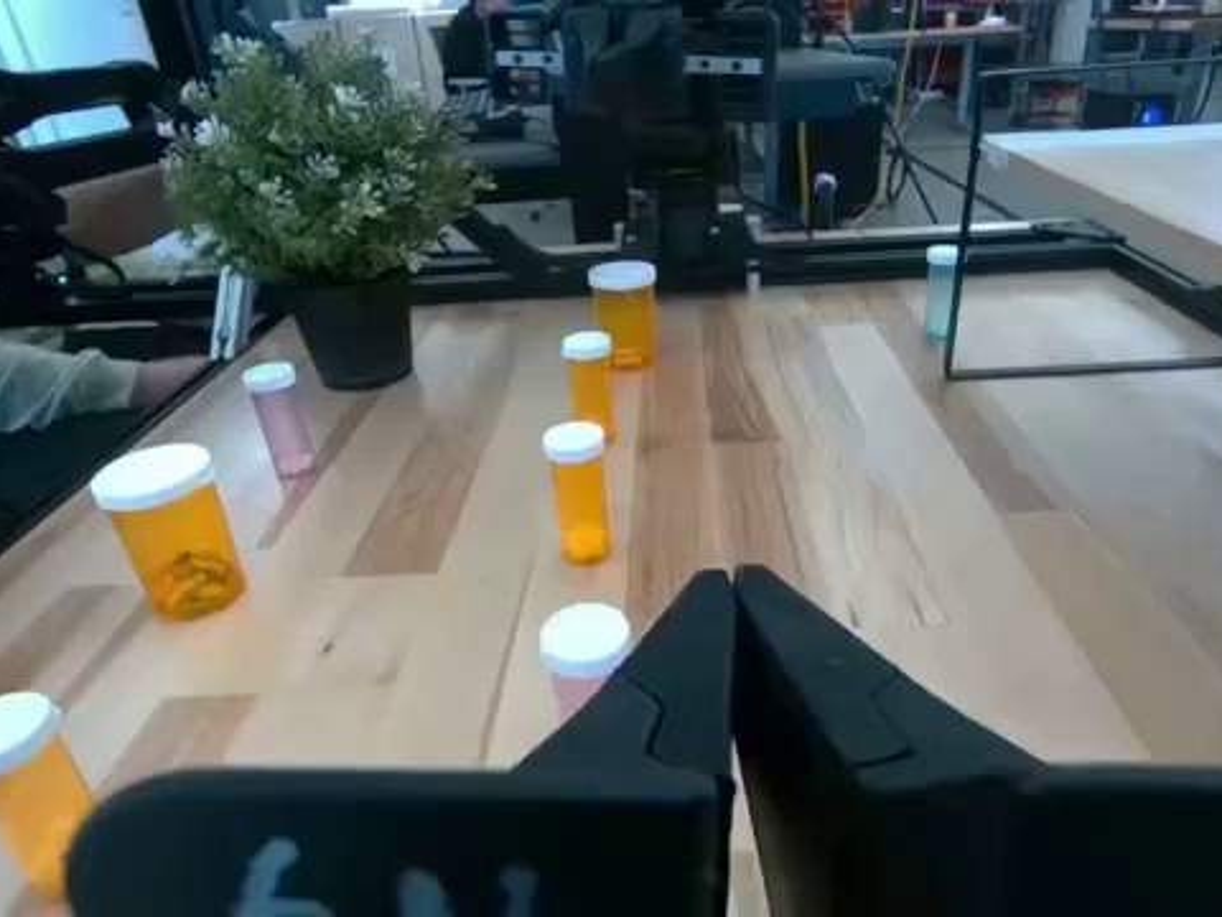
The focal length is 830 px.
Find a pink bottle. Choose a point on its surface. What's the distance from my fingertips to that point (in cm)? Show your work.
Where the fingertips would meet: at (735, 604), depth ≈ 10.9 cm
Pink bottle: at (271, 378), depth ≈ 43.9 cm
Forward = object depth - fingertip depth = 43.9 - 10.9 = 33.0 cm
Right of the fingertips ≈ -21.6 cm
Down from the fingertips ≈ -6.5 cm
Straight-line distance = √(forward² + right² + down²) = √(33.0² + (-21.6)² + (-6.5)²) = 40.0 cm
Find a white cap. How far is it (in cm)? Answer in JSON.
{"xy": [6, 729], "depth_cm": 22.0}
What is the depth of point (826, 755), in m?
0.063
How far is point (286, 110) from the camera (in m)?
0.471
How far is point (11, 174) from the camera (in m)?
0.688
